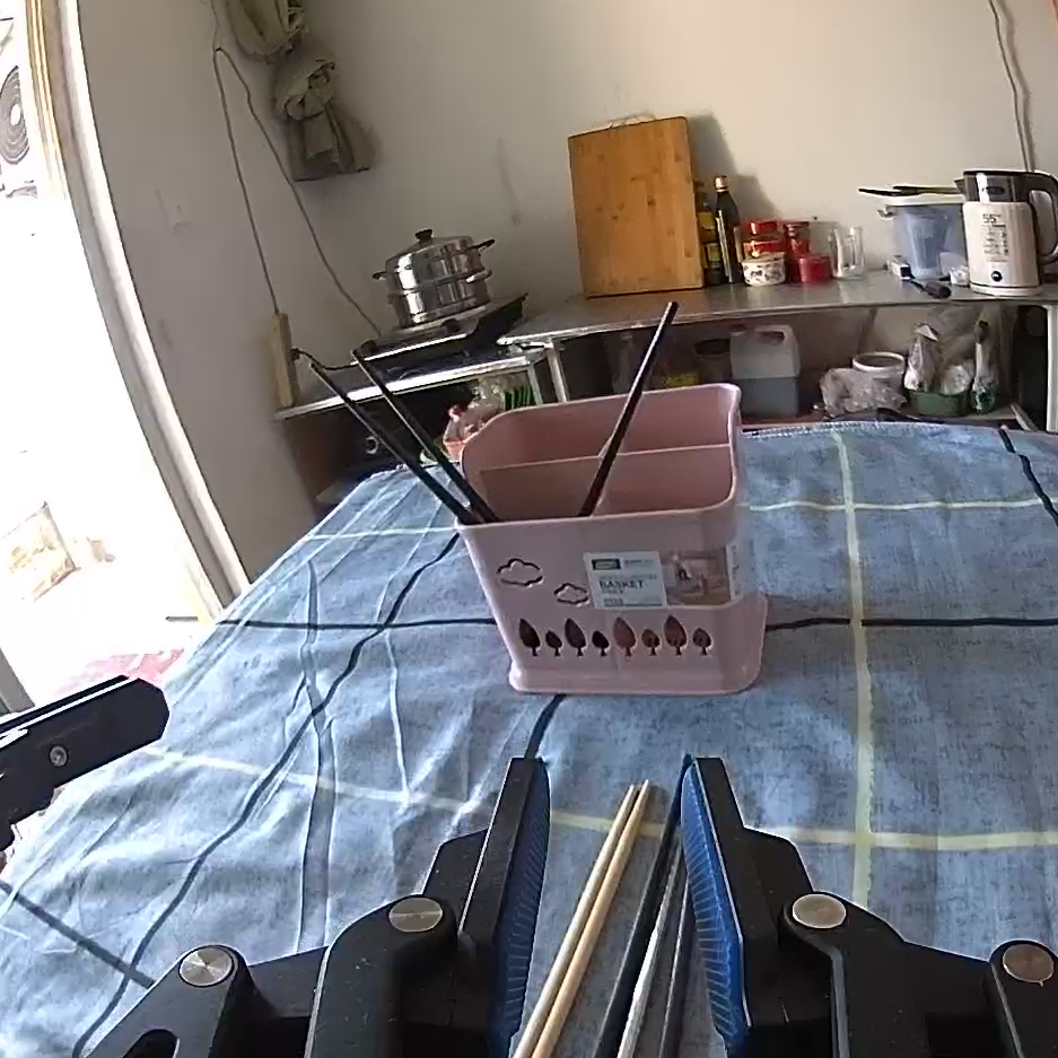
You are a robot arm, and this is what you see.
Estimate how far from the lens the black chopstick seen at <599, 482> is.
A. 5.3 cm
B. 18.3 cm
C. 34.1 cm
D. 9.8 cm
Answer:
C
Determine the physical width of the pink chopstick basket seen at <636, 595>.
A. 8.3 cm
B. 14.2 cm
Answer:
B
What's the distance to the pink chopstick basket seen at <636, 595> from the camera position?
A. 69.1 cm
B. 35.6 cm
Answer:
B
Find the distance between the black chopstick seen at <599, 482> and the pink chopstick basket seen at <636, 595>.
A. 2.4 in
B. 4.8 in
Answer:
A
